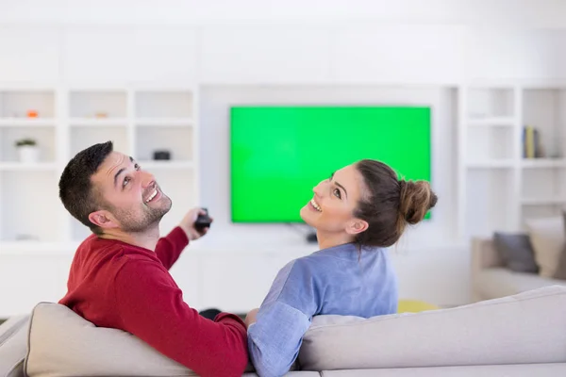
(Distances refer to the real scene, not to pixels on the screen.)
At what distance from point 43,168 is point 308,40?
2.31 m

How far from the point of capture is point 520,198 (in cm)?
578

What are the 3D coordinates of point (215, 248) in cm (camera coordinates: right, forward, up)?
(-53, 552, -47)

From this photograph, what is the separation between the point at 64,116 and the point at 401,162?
2.73 m

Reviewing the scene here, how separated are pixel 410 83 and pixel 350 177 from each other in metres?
3.84

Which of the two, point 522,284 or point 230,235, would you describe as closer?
point 522,284

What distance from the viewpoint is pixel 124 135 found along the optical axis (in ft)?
19.1

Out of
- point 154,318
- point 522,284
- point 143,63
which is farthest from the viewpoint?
point 143,63

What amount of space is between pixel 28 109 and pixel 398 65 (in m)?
3.03

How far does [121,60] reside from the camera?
551 cm

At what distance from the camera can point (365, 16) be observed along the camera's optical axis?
18.7 ft

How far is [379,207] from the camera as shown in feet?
6.49

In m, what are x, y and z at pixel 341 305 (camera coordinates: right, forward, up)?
(0.15, 1.79, -0.30)

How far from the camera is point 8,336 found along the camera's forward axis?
1744 mm

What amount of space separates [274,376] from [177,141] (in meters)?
4.51

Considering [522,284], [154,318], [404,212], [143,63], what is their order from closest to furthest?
[154,318]
[404,212]
[522,284]
[143,63]

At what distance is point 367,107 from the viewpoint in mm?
5824

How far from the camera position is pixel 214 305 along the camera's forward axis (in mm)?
5457

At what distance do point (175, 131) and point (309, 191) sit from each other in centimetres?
122

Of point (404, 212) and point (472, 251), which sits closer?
point (404, 212)

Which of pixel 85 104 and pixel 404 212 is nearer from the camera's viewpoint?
pixel 404 212

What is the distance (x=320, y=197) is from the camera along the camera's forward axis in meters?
2.02

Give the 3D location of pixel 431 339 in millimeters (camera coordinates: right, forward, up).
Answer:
(321, 1522, -327)
